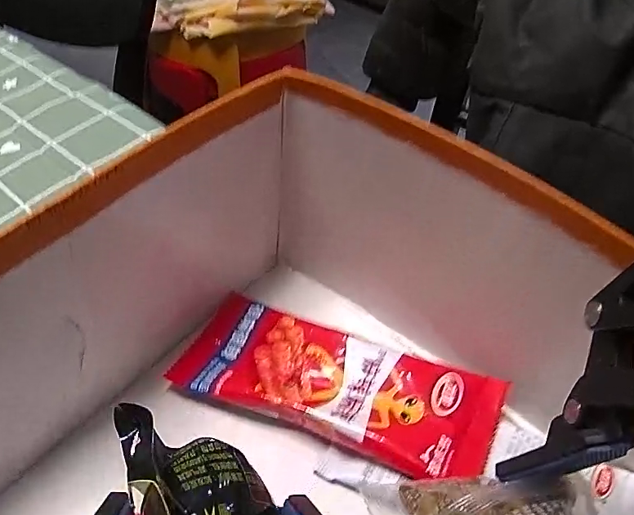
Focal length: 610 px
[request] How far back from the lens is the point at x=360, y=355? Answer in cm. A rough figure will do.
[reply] 26 centimetres
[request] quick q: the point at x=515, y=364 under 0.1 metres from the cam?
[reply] nope
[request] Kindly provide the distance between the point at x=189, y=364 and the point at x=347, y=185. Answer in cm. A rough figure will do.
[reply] 10 centimetres
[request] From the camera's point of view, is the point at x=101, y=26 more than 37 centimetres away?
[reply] yep
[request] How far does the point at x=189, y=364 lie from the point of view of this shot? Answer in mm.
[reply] 262 millimetres
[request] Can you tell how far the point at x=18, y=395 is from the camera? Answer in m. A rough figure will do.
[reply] 0.20 metres
